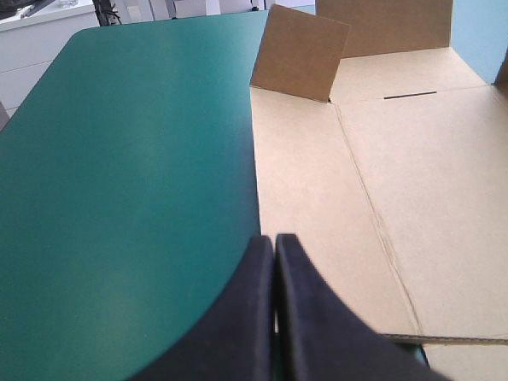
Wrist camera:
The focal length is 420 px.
**Could you work out how far sideways the hand must move to line up with the box seen at x=427, y=185, in mm? Format: JSON Positive means right.**
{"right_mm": 138}

**how far ahead along the gripper direction is the box seen at x=427, y=185
Give it in mm. Format: JSON**
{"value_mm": 236}

